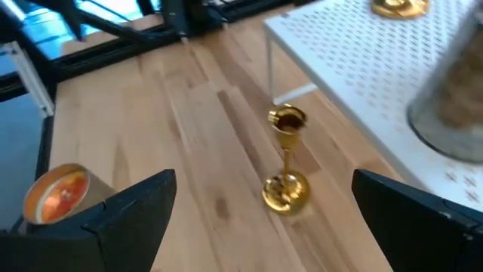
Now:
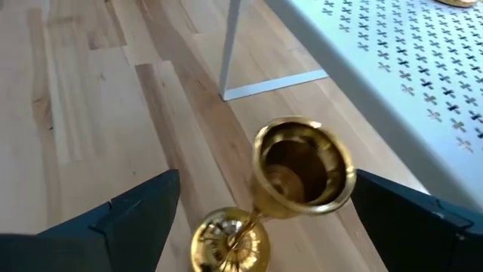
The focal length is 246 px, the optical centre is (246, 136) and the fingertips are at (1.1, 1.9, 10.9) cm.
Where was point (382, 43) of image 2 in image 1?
[341, 60]
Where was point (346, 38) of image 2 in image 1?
[320, 62]
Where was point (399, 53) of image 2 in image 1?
[351, 63]
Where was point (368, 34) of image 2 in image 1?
[334, 56]
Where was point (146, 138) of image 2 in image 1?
[229, 135]
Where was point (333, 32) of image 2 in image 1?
[313, 61]
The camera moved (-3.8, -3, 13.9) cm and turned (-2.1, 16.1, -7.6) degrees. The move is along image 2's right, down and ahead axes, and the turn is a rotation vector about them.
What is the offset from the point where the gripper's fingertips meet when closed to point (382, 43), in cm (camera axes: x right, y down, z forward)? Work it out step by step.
In image 1: (341, 60)
Lens distortion: small
With the camera's turn undone = (341, 60) rotated by (2.1, -16.1, 7.6) degrees = (277, 64)
Parallax in x = 277 - 382 = -105 px
Pixels from centre = 277 - 246 = 31 px
Depth = (focal length * move right - pixels from centre * move ahead) / parallax = (246 * (-3.8) - 31 * 13.9) / (-105) = (-934.8 - 430.9) / (-105) = -1365.7 / (-105) = 13.0 cm
Right of the camera = (x - centre x) * depth / focal length = (382 - 246) * 13.0 / 246 = 7.2 cm
Down from the camera = (y - centre y) * depth / focal length = (43 - 136) * 13.0 / 246 = -4.9 cm
Offset = (right, down, depth) - fingertips = (7.2, -4.9, 13.0) - (1.1, 1.9, 10.9) = (6.1, -6.8, 2.1) cm
Between the fingers? no
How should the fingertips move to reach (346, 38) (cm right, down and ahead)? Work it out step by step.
In image 1: (320, 62)
Lens distortion: small
With the camera's turn undone = (320, 62) rotated by (2.1, -16.1, 7.6) degrees = (259, 61)
Parallax in x = 259 - 346 = -87 px
Pixels from centre = 259 - 246 = 13 px
Depth = (focal length * move right - pixels from centre * move ahead) / parallax = (246 * (-3.8) - 13 * 13.9) / (-87) = (-934.8 - 180.7) / (-87) = -1115.5 / (-87) = 12.8 cm
Right of the camera = (x - centre x) * depth / focal length = (346 - 246) * 12.8 / 246 = 5.2 cm
Down from the camera = (y - centre y) * depth / focal length = (38 - 136) * 12.8 / 246 = -5.1 cm
Offset = (right, down, depth) - fingertips = (5.2, -5.1, 12.8) - (1.1, 1.9, 10.9) = (4.1, -7.0, 1.9) cm
Between the fingers? no
